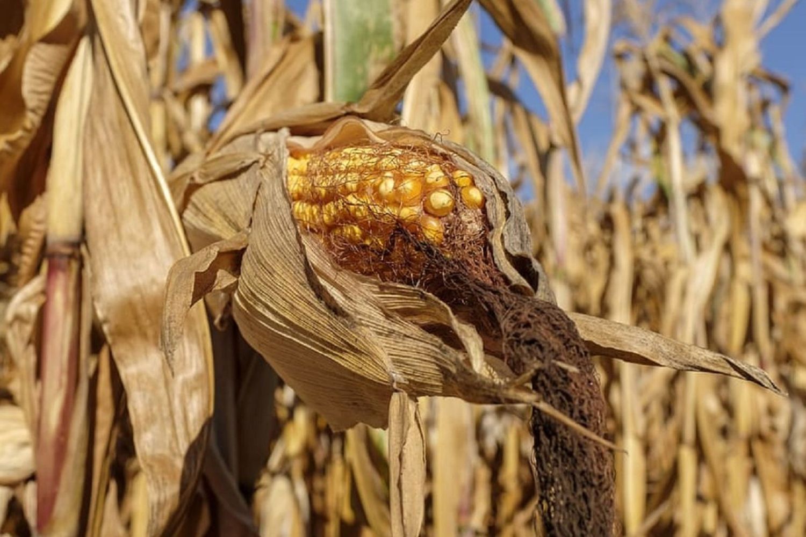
Question: For my lab report, what is the width of the dried husk seen at <347, 306> in centimeters? Digits only.
Answer: 9.9

